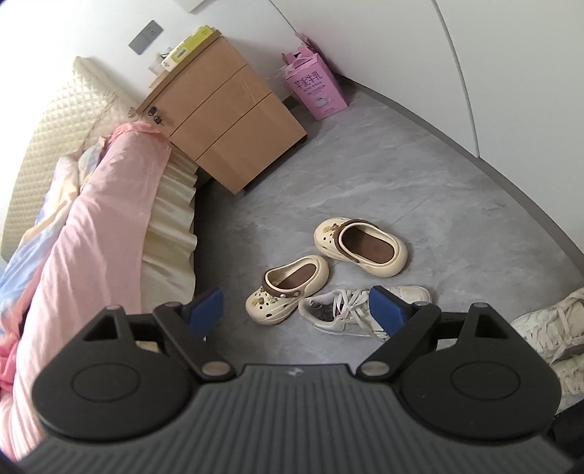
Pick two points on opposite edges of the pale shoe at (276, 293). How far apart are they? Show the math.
Physical size ≈ 25.2 cm
Opposite edges: (250, 316), (321, 256)
Size in pixels = sqrt((321 - 250)^2 + (316 - 256)^2) = 93 px
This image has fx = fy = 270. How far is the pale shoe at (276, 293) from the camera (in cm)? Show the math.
Distance = focal length * physical size / size in pixels = 270 * 25.2 / 93 = 73.2 cm
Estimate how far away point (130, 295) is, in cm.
51.9
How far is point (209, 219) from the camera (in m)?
1.274
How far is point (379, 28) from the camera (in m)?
0.474
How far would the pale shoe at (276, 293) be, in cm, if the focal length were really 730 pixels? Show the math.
Distance = focal length * physical size / size in pixels = 730 * 25.2 / 93 = 197.8 cm
